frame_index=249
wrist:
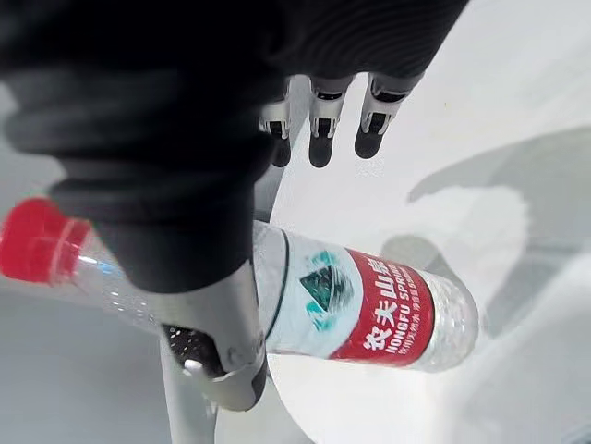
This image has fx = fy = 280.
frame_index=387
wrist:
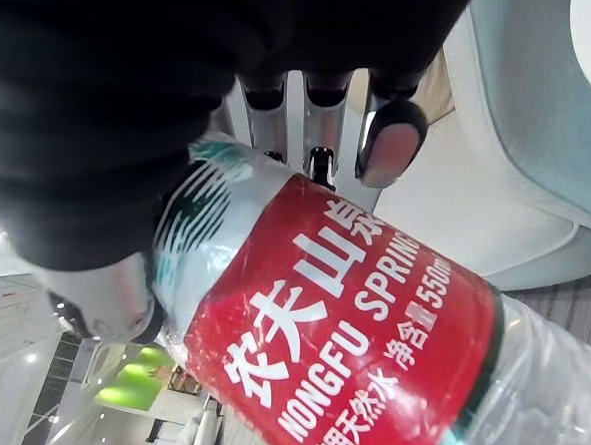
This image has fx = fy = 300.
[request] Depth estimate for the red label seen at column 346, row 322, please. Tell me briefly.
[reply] 6.5cm or so.
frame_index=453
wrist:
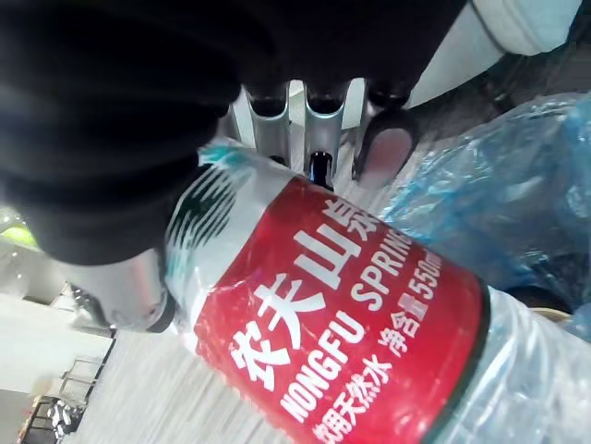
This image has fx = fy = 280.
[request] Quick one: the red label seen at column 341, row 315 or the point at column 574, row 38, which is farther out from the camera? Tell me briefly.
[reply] The point at column 574, row 38, I'd say.
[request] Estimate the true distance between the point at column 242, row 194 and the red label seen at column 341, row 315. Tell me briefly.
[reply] Around 4.1cm.
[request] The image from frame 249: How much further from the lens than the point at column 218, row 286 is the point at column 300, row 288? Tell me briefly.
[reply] Around 5.2cm, I think.
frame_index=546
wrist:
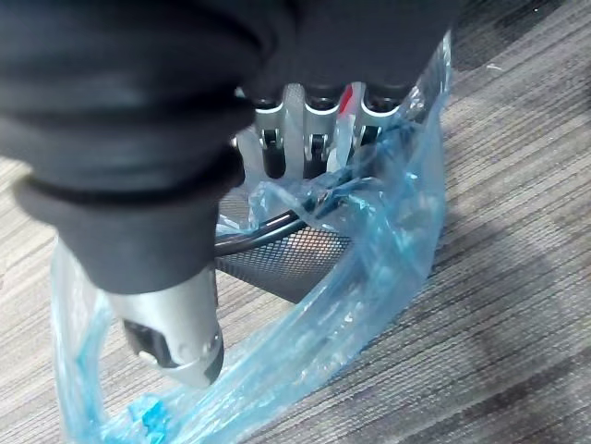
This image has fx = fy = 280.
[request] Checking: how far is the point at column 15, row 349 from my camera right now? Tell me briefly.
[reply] Its depth is about 50.3cm.
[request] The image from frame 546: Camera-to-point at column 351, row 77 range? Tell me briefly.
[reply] It's 6.7cm away.
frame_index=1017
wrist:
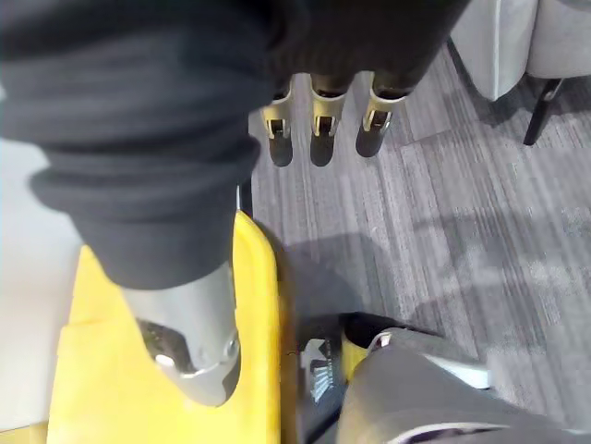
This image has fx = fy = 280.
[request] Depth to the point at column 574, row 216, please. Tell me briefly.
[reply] Depth: 47.4cm.
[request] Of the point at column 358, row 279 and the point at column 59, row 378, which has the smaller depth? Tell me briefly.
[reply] The point at column 59, row 378 is nearer.
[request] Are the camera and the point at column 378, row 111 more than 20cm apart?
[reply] no
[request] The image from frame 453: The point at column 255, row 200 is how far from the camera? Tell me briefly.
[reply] Close to 7.7cm.
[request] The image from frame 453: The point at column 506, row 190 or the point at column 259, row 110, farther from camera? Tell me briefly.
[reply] Looks like the point at column 506, row 190.
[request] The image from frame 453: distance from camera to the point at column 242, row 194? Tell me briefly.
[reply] I'd say 7.7cm.
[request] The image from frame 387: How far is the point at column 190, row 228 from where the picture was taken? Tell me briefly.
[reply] Roughly 7.5cm from the viewpoint.
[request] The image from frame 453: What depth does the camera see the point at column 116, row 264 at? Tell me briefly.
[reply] It's roughly 6.5cm from the lens.
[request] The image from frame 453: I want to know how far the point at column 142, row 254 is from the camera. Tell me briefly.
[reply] I'd estimate 6.7cm.
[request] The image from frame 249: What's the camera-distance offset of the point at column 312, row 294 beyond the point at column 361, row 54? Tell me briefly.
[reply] Around 6.0cm, I think.
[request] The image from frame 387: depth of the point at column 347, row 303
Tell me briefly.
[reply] It's about 6.7cm away.
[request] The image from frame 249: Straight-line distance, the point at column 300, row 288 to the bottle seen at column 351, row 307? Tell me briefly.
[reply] About 2.6cm, straight-line.
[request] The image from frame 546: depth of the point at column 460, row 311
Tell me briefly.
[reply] Its depth is about 27.7cm.
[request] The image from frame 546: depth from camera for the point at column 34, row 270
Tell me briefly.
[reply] That's 59.8cm.
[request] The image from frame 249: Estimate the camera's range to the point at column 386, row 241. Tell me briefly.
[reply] That's 21.8cm.
